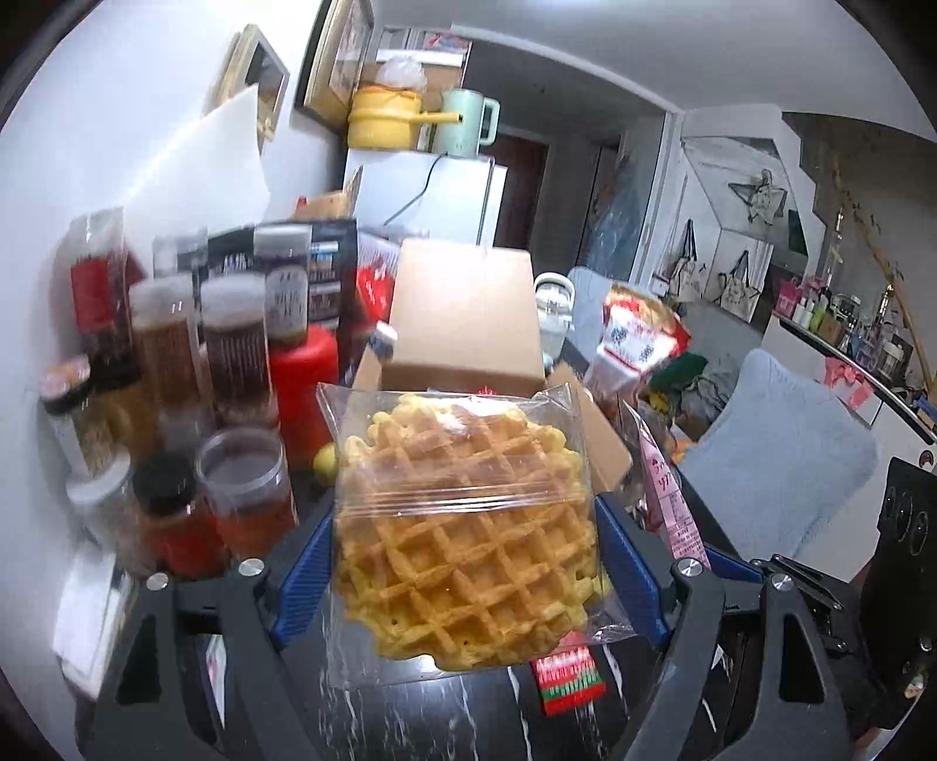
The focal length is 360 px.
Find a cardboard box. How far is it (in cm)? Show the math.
Location: (463, 312)
Edges: (390, 313), (537, 321)
Apparent size = √((537 − 390)² + (321 − 313)²) = 147 px
True size ≈ 22.7 cm
Distance from the camera = focal length × true size / apparent size = 360 × 22.7 / 147 = 55.6 cm
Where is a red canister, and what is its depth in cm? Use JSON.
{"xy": [297, 368], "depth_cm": 33.0}
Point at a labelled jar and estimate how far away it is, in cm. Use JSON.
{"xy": [242, 474], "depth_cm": 25.0}
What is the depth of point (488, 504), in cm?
9.7
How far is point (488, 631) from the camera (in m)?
0.079
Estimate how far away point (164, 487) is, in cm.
20.1
